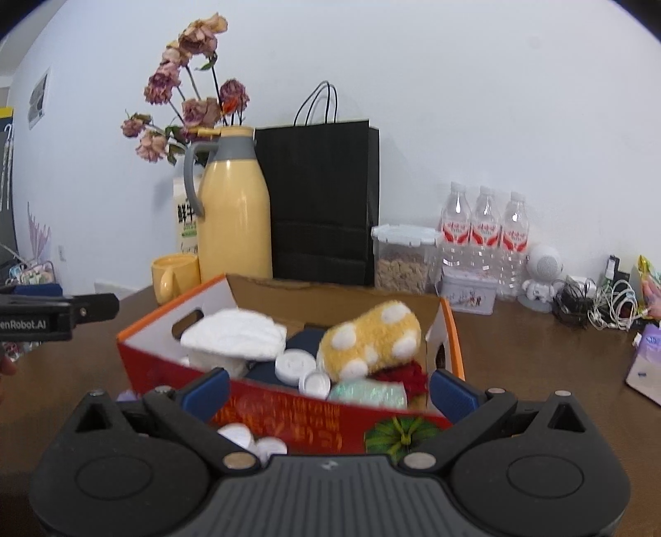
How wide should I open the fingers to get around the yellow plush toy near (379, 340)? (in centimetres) It measures about 5.3 cm.
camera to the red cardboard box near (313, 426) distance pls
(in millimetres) Maybe 218 mm.
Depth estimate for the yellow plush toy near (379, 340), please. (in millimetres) Maybe 270 mm.
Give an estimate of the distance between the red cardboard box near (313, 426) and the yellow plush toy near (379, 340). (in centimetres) Approximately 9.7 cm.
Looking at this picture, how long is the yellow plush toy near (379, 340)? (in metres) About 0.099 m.
